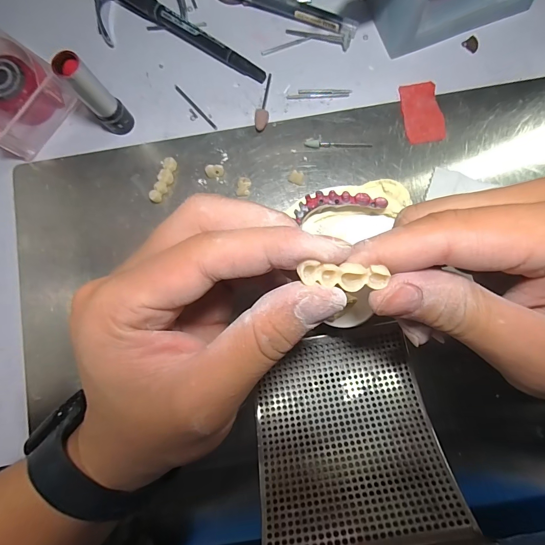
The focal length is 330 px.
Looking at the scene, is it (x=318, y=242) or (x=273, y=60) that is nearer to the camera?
(x=318, y=242)

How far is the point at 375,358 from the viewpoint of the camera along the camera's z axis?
0.663 ft

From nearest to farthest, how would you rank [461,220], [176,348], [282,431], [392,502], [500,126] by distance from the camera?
[461,220] < [176,348] < [392,502] < [282,431] < [500,126]

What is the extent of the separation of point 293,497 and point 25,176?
27.4 cm

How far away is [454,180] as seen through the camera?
21.5 centimetres

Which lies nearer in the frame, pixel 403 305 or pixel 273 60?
pixel 403 305

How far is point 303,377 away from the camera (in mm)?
203

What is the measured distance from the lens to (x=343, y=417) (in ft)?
0.628

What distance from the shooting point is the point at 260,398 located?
0.660 ft

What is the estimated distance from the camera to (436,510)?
154 millimetres

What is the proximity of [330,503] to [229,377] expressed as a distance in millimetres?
105

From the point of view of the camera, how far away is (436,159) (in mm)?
221

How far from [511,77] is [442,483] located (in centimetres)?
26.8

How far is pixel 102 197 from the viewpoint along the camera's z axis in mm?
236

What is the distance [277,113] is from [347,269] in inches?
6.60

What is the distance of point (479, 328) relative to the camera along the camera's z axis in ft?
0.361

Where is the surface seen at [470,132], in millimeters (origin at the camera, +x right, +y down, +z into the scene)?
(138, -98, 221)

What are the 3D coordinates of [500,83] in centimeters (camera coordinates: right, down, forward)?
(16.3, -13.6, 22.5)

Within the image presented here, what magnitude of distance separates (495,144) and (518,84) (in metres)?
0.052

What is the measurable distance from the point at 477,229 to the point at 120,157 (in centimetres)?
23.2

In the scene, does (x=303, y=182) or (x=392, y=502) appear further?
(x=303, y=182)

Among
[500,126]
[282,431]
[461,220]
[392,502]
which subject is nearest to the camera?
[461,220]

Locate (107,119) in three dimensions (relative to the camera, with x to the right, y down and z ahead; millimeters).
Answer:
(-110, -102, 222)
